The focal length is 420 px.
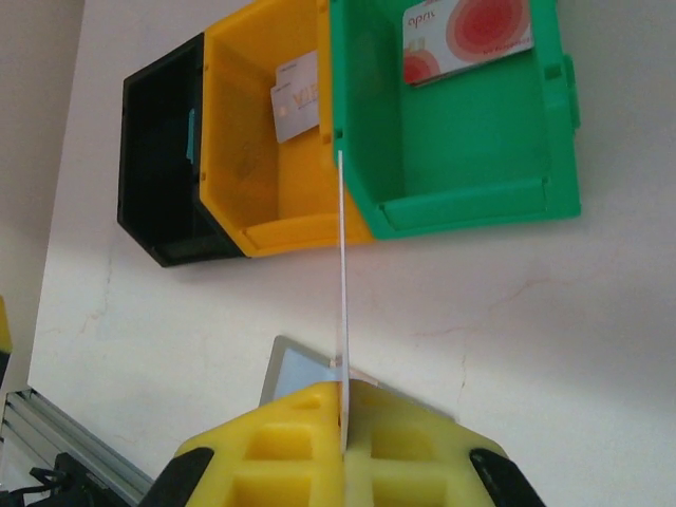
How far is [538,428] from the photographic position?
0.781 ft

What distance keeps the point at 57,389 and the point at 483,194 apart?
631 mm

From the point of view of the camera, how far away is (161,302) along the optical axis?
0.458m

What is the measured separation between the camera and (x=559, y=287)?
9.40 inches

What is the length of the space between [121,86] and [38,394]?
488 mm

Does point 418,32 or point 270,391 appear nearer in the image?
point 418,32

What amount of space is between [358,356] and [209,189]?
0.545ft

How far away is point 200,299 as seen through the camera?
16.52 inches

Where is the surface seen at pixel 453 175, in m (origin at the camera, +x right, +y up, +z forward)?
(0.079, 0.052, 0.277)

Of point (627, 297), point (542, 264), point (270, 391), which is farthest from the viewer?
point (270, 391)

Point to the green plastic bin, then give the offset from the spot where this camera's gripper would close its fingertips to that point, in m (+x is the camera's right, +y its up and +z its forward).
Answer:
[475, 202], offset (0.076, 0.062, 0.134)

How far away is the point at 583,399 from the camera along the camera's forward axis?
0.744 ft

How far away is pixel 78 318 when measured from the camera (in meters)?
0.562

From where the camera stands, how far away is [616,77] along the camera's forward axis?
0.763 ft

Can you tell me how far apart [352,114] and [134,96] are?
10.18 inches

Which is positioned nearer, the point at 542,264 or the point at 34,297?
the point at 542,264

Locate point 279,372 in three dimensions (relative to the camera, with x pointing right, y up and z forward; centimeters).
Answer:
(-4.7, -9.9, 34.7)

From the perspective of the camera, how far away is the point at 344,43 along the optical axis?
9.83 inches
